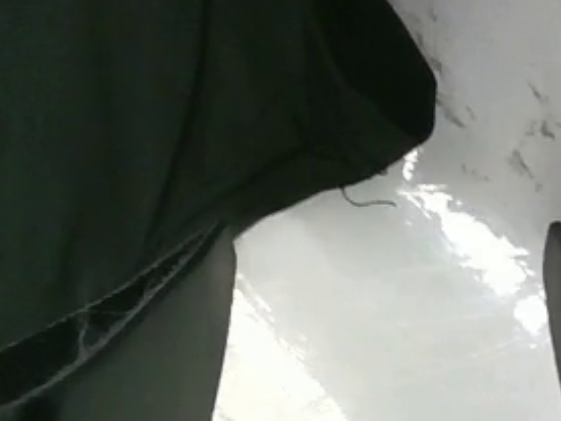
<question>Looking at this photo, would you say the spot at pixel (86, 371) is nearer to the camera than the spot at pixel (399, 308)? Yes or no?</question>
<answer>Yes.</answer>
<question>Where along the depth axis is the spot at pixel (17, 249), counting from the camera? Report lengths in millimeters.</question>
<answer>195</answer>
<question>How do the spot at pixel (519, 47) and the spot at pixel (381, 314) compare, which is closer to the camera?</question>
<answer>spot at pixel (519, 47)</answer>
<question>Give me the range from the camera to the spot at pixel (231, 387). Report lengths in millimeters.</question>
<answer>196</answer>
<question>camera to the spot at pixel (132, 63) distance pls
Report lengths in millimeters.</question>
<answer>162</answer>
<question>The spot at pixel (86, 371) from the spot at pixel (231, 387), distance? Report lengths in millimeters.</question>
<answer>110</answer>
